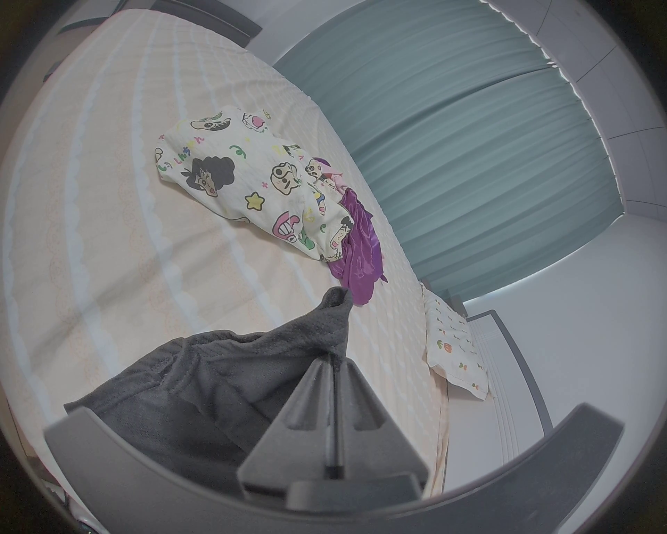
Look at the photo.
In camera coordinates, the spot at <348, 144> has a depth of 1.38 meters.
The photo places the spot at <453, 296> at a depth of 1.45 meters.
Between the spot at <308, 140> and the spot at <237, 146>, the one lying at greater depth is the spot at <308, 140>.
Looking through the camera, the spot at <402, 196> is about 1.38 meters away.
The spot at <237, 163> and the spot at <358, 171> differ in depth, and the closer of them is the spot at <237, 163>.
